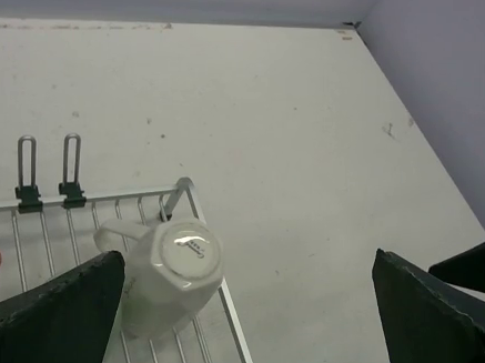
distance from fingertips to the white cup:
18.7 cm.
